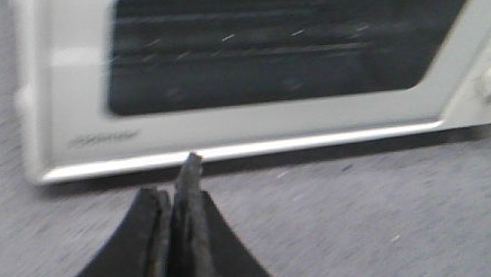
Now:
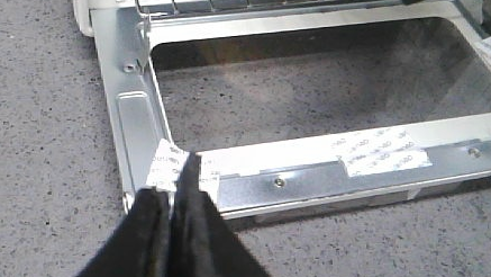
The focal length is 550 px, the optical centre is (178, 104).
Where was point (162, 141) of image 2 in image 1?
out of view
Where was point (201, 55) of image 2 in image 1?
hidden
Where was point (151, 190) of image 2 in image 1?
on the gripper
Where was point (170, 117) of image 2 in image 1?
hidden
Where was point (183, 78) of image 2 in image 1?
hidden
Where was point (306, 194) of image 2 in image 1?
out of view
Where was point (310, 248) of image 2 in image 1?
out of view
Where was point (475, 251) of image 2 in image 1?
out of view
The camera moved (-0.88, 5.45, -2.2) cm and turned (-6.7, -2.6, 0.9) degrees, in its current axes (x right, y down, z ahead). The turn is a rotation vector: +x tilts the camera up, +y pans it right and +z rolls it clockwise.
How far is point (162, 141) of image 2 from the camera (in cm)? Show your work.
In image 1: out of view, so can't triangulate
Depth ≈ 30.0 cm
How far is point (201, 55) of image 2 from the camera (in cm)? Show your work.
In image 1: hidden, so can't triangulate
Depth ≈ 40.2 cm
